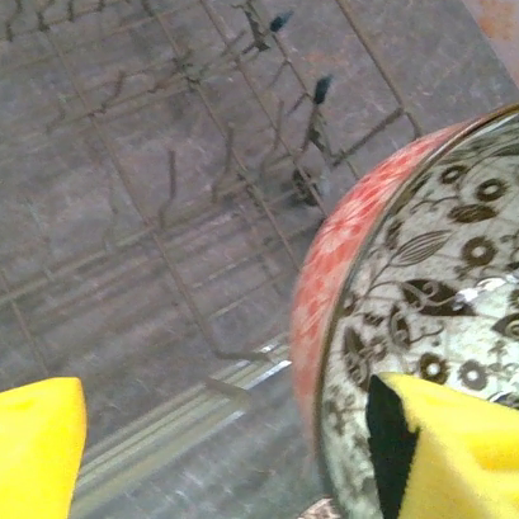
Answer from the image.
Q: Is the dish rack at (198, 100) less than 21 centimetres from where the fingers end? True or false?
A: false
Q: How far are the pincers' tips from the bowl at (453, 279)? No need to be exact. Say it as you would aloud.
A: ten centimetres
